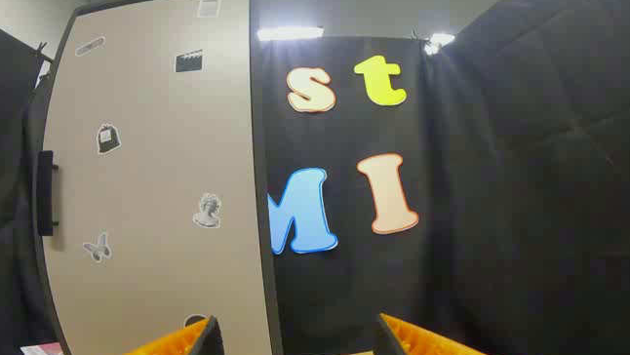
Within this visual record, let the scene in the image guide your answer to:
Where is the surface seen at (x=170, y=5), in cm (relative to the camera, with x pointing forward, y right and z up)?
(47.5, -27.7, 38.7)

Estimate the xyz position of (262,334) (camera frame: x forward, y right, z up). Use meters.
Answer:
(0.412, -0.075, -0.269)

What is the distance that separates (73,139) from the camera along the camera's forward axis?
0.406 metres

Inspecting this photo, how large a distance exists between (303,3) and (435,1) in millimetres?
1165

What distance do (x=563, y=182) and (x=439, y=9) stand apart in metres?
2.491

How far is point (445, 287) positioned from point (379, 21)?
8.705ft

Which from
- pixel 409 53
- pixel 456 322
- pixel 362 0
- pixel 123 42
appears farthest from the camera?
pixel 362 0

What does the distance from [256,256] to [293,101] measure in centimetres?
95.4

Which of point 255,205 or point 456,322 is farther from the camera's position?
point 456,322

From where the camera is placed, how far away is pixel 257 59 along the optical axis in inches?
18.53

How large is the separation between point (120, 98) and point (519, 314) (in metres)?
1.040

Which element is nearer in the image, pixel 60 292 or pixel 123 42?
pixel 60 292

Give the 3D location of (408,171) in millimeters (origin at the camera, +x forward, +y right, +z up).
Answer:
(1128, 349, 27)

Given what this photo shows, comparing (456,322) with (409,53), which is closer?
(456,322)

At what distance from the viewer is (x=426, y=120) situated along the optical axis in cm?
112.6

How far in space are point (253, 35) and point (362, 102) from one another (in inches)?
33.07

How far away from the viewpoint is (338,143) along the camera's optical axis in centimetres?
119.6

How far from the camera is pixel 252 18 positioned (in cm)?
48.7

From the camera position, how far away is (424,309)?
0.947 meters

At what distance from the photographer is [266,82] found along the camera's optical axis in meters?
1.279

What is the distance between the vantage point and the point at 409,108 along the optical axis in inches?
47.30

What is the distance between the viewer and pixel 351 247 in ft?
3.511

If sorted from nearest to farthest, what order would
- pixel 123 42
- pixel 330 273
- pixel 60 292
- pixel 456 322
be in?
pixel 60 292
pixel 123 42
pixel 456 322
pixel 330 273
